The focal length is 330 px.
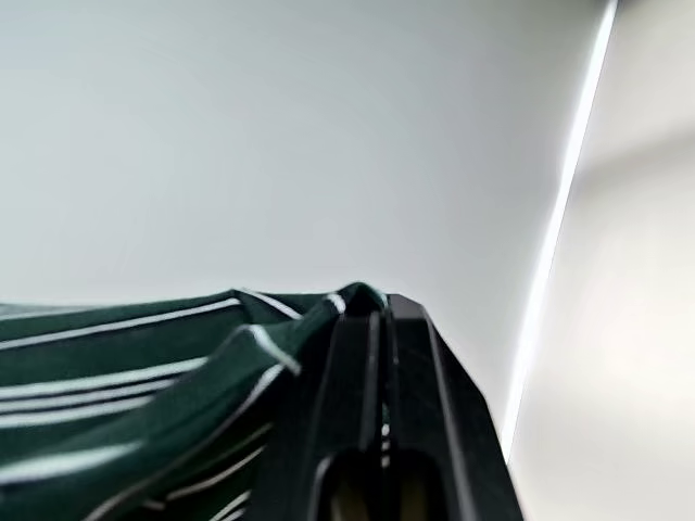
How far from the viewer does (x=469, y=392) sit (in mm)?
64

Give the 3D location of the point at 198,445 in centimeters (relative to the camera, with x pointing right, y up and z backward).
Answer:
(-4.1, -4.4, -8.8)

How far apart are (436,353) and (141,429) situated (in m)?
0.081

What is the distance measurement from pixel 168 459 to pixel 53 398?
4.3 cm

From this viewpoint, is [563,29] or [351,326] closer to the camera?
[351,326]

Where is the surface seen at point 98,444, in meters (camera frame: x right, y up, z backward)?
(-0.069, -0.044, -0.088)

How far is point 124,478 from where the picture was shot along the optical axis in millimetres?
85

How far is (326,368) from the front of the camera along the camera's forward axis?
0.066 metres

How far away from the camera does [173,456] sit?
8.7 cm

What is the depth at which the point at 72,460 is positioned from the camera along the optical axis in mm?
86

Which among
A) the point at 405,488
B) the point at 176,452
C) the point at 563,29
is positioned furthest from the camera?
the point at 563,29

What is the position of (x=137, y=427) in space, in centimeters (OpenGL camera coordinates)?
(-5.9, -4.0, -9.0)

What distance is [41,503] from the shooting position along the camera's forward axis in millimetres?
79

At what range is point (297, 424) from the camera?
0.060m

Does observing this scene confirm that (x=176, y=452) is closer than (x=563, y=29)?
Yes

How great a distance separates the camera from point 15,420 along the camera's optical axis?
0.098m

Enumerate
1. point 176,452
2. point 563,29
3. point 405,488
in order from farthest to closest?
point 563,29 → point 176,452 → point 405,488

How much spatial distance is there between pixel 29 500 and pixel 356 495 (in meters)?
0.085

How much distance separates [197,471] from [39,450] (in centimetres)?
4.6

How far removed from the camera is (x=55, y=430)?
99mm

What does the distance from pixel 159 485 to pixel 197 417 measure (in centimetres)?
2.4
